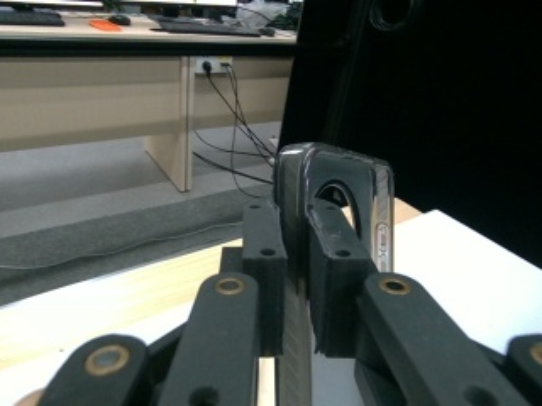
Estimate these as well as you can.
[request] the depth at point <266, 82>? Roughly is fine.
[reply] 1.8 m or so.
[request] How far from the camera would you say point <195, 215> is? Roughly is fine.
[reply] Roughly 1.7 m.
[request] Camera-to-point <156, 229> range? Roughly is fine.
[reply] That's 1.6 m.
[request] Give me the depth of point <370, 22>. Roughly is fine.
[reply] I'd estimate 1.3 m.
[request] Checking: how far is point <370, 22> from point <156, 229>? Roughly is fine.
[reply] Just about 1.2 m.
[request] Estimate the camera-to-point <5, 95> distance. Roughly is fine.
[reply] I'd estimate 1.2 m.
